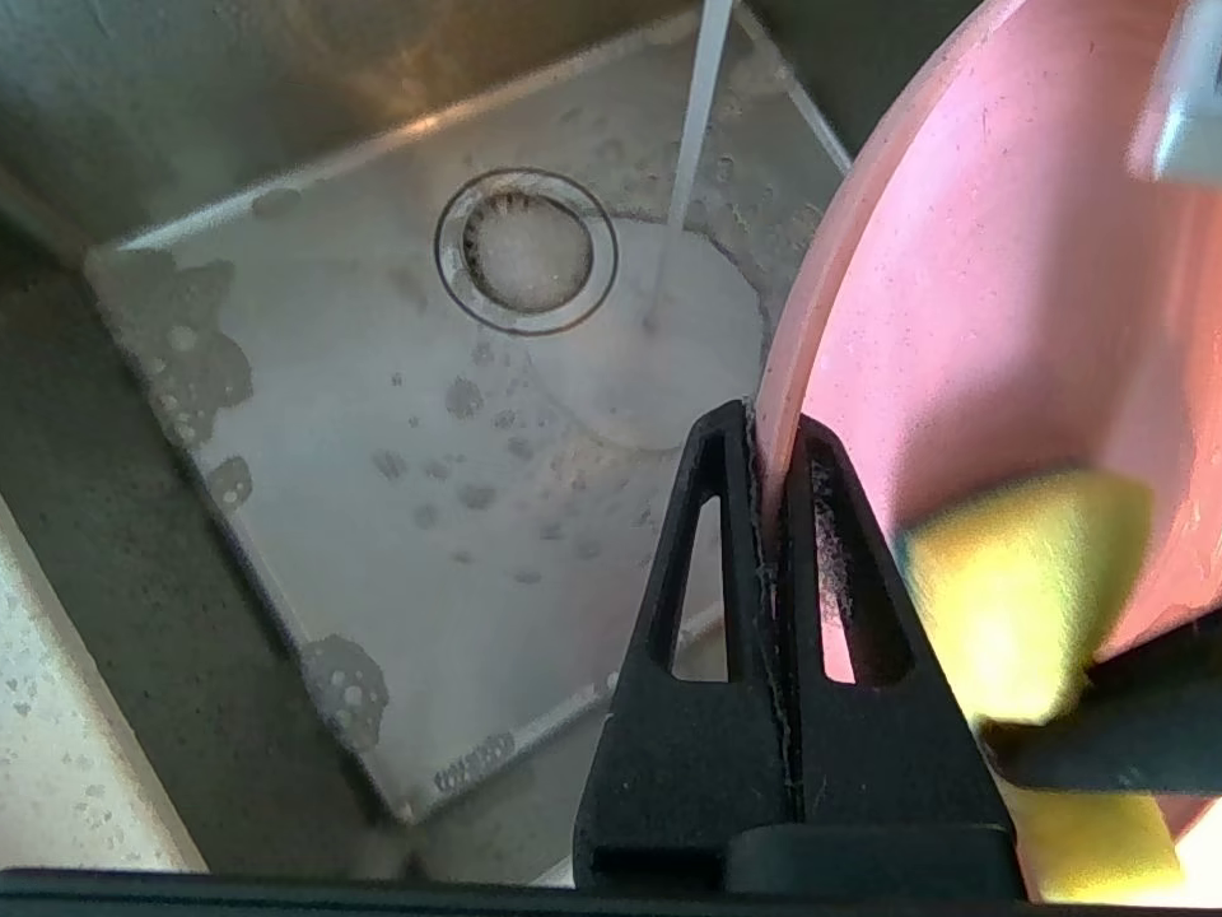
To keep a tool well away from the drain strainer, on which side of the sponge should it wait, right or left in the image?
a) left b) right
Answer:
b
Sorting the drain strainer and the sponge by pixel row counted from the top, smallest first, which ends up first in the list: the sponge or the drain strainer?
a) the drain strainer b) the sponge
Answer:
a
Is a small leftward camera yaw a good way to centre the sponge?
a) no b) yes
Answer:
a
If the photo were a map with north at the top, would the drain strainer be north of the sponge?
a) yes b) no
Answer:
a
